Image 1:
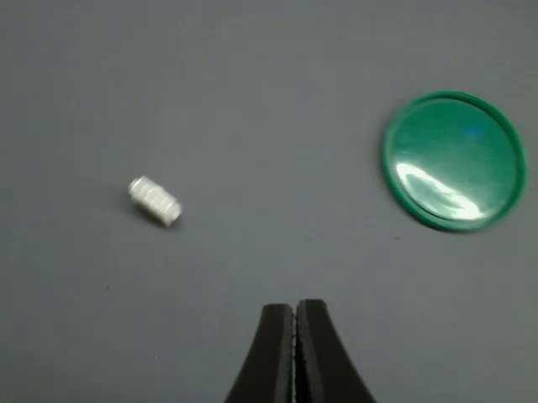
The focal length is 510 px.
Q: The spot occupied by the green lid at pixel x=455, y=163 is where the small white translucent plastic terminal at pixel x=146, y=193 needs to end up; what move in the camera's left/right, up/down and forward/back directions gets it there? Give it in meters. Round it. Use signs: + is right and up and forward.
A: (+0.18, +0.02, +0.04)
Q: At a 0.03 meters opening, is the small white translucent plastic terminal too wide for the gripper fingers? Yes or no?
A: no
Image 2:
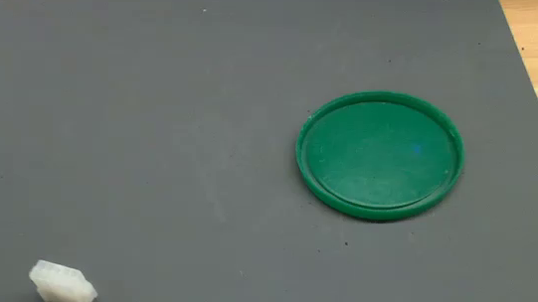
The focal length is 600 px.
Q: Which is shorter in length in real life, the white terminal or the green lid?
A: white terminal
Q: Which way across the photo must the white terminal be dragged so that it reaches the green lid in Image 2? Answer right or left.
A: right
